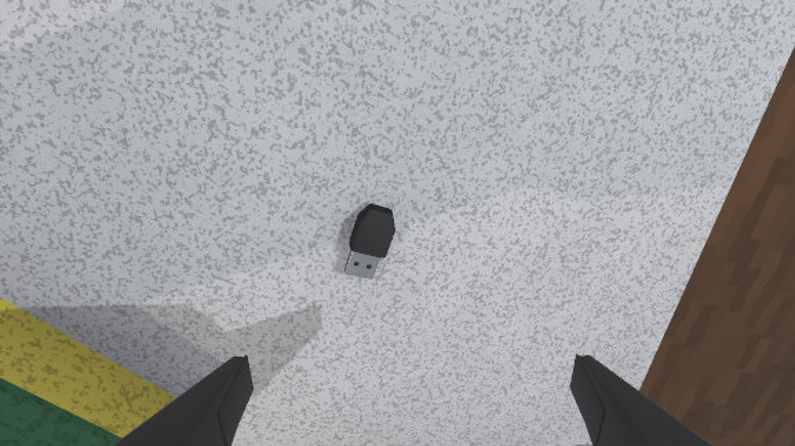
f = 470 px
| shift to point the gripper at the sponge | Left 13.0 cm, down 4.4 cm |
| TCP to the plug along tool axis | 7.7 cm |
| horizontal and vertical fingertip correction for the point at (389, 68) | Left 0.8 cm, up 6.2 cm |
